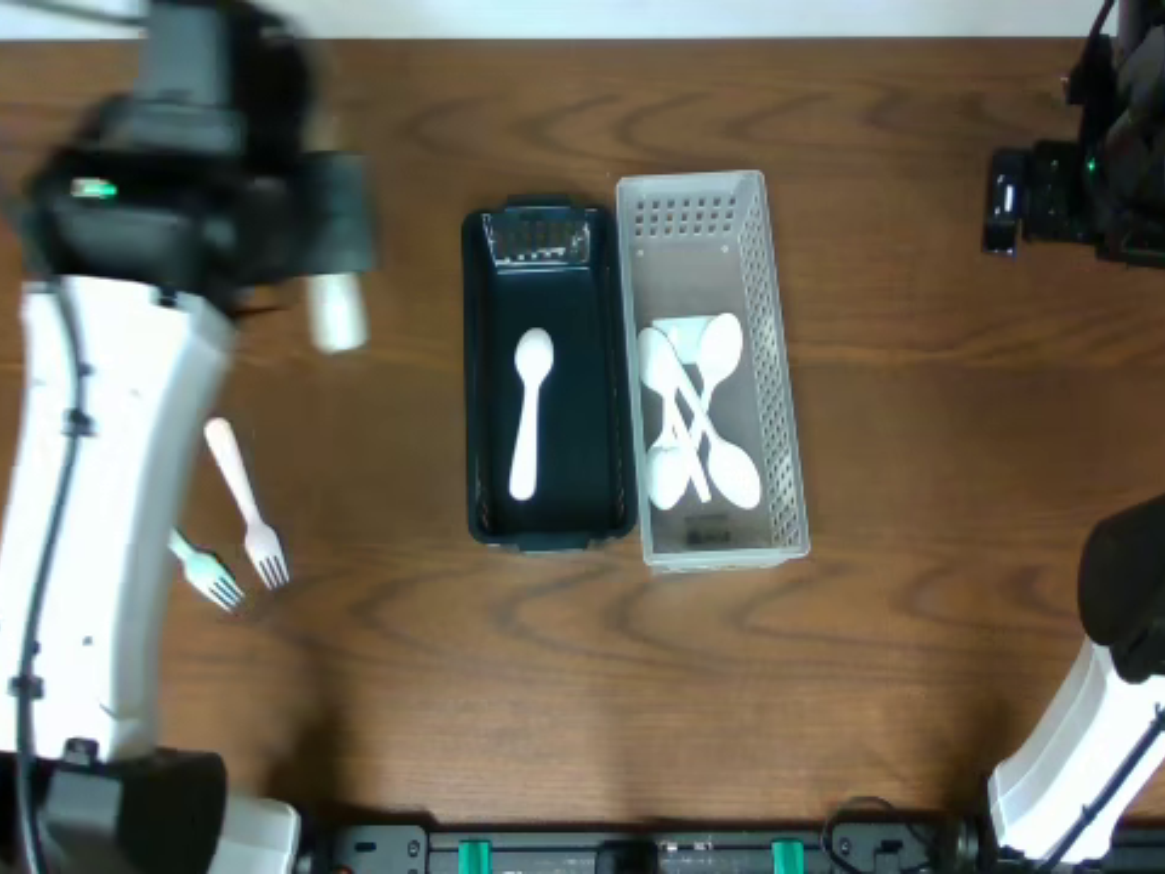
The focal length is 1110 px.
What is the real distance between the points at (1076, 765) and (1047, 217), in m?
0.328
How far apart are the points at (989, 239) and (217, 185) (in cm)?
49.5
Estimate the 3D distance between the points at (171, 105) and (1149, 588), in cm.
48.0
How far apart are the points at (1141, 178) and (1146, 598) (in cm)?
25.0
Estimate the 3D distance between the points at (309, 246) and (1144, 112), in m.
0.437
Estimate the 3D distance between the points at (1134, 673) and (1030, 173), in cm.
32.7
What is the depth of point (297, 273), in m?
0.619
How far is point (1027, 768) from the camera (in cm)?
65.7
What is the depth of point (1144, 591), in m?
0.494
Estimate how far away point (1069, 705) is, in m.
0.609
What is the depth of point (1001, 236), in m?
0.717
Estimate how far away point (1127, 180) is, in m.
0.618
